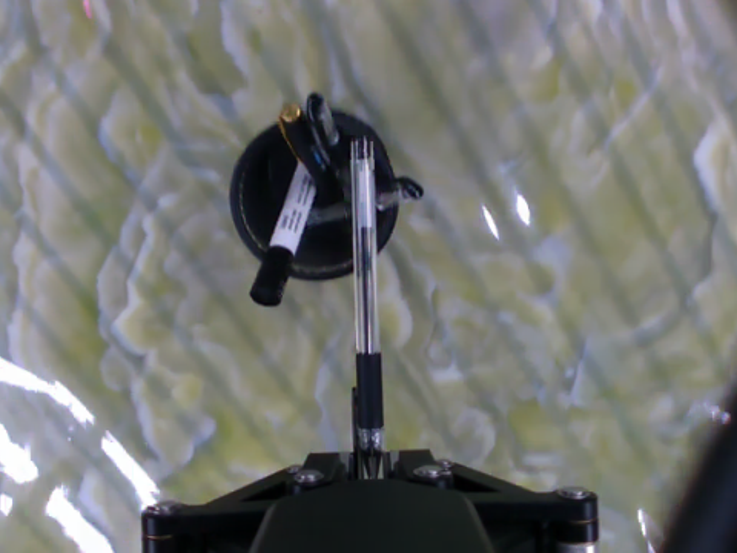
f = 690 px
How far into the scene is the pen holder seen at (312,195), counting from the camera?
Around 400 millimetres.
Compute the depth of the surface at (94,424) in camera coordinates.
Around 523 millimetres.
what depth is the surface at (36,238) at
Around 478 millimetres.
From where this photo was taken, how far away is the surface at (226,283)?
Around 487 millimetres.
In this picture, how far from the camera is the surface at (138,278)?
Around 486 millimetres.
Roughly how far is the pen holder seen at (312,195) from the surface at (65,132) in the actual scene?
Around 181 millimetres.
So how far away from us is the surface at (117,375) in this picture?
Around 510 millimetres.
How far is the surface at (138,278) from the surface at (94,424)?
Around 124 millimetres.
